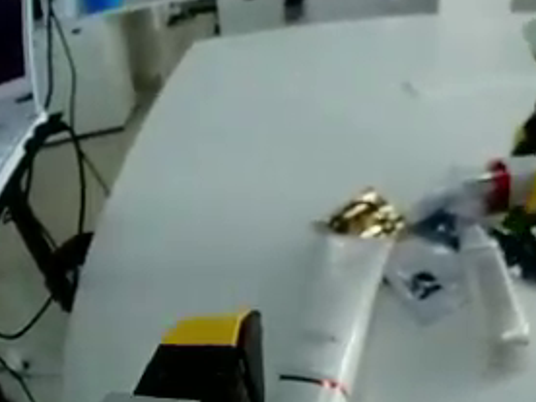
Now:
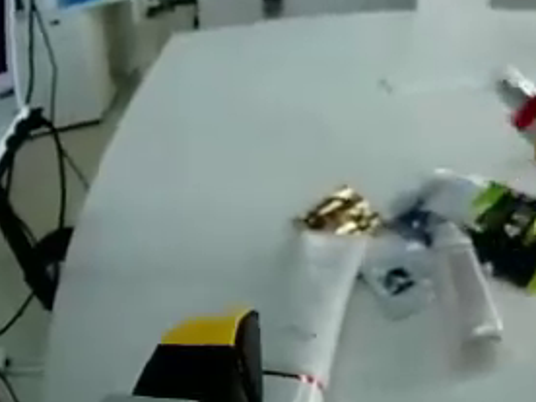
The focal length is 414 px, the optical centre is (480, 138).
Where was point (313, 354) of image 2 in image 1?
[336, 359]
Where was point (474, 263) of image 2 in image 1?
[501, 266]
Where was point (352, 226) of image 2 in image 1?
[377, 229]
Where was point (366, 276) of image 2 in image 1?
[391, 280]
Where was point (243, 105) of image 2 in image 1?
[265, 110]
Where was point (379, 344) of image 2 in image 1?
[404, 349]
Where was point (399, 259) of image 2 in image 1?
[425, 263]
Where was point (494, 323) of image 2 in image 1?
[520, 327]
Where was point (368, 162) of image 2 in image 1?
[392, 166]
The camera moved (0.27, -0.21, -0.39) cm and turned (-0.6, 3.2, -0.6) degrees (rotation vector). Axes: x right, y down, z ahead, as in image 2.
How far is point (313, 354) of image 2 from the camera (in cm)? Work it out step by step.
Match in image 1: (336, 359)
Lens distortion: too large to triangulate
Estimated depth ≈ 20.2 cm
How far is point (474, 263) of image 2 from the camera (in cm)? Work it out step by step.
Match in image 1: (501, 266)
Lens distortion: small
With the camera's turn undone = (501, 266) rotated by (0.6, -3.2, 0.6) degrees = (477, 261)
Disparity in x = 477 − 474 = 3 px, too small to triangulate
Estimated depth ≈ 28.5 cm
